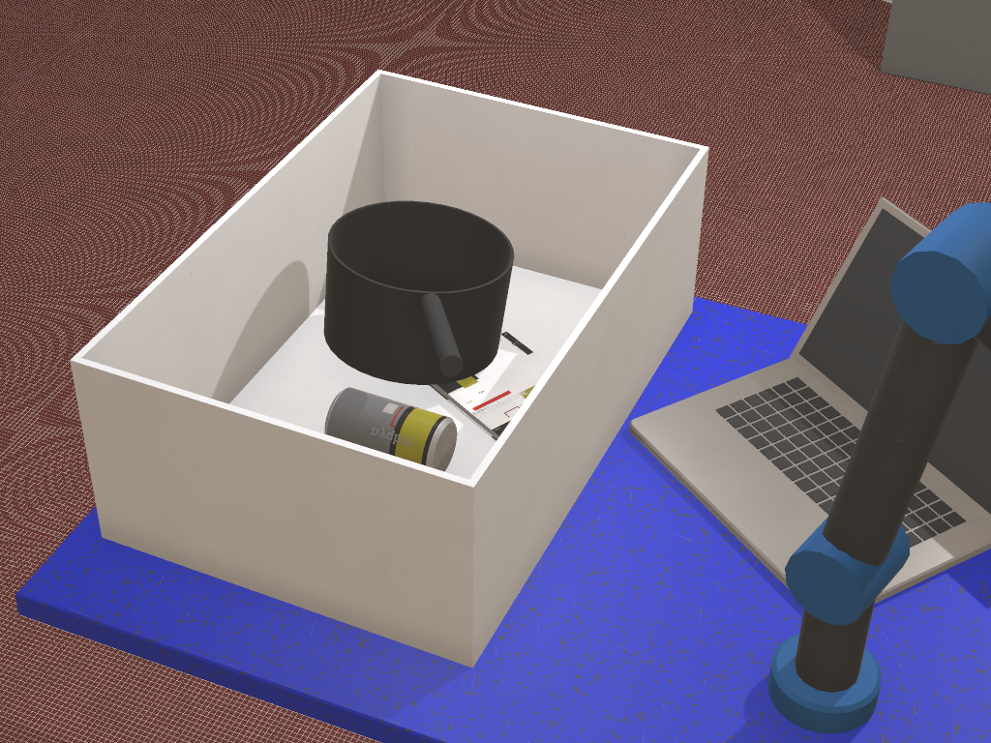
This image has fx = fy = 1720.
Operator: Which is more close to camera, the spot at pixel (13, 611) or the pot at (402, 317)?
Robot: The pot at (402, 317)
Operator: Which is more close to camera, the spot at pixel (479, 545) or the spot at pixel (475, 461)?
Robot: The spot at pixel (479, 545)
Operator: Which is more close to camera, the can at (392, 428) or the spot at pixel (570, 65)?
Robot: The can at (392, 428)
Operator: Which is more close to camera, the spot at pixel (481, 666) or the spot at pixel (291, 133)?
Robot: The spot at pixel (481, 666)
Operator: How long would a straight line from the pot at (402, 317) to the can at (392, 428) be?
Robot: 0.4 feet
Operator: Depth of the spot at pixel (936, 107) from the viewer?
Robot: 12.3 feet
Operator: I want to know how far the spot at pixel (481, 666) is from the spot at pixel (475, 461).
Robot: 0.9 feet
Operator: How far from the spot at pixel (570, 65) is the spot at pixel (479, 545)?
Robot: 8.4 feet
